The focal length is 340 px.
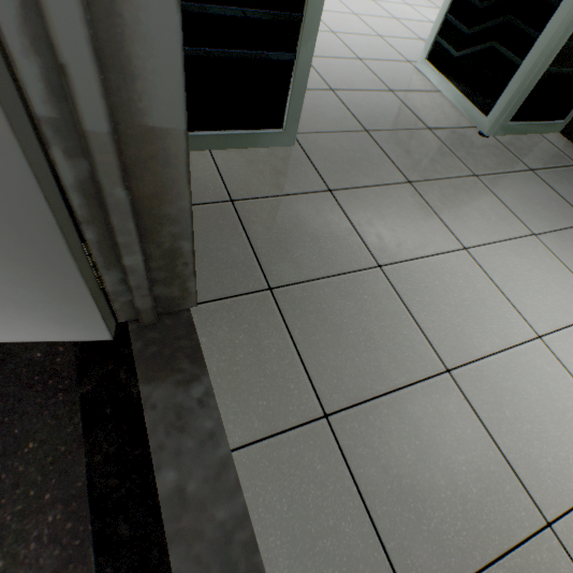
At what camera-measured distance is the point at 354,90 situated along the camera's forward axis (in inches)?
97.9

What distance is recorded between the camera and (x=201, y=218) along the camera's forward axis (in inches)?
57.2

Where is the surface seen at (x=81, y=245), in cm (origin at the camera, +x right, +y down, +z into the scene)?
(-47, -9, 80)

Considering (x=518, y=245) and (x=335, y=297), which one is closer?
(x=335, y=297)

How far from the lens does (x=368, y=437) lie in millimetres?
1014

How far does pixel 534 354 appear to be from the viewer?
1.33 metres

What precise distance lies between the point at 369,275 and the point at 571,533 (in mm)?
1020

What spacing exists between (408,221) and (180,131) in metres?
1.28

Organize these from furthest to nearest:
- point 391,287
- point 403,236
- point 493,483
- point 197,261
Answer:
1. point 403,236
2. point 391,287
3. point 197,261
4. point 493,483

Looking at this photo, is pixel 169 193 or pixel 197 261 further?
pixel 197 261

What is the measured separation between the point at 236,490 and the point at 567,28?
9.24 ft

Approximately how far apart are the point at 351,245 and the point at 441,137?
52.4 inches

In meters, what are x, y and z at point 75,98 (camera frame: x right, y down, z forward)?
(-0.33, -0.30, 0.56)

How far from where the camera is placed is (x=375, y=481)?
0.94 meters

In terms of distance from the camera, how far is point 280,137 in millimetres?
1843

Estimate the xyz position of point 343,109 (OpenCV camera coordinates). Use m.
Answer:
(0.37, -1.13, 2.28)

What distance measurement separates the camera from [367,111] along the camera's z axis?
7.66 feet

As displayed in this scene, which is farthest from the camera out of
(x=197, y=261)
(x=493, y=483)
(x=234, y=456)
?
(x=197, y=261)

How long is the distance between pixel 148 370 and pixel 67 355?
0.24 m

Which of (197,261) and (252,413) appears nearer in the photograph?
(252,413)

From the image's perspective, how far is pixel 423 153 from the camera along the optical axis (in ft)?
6.98

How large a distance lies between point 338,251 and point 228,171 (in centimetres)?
67

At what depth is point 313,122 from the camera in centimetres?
211
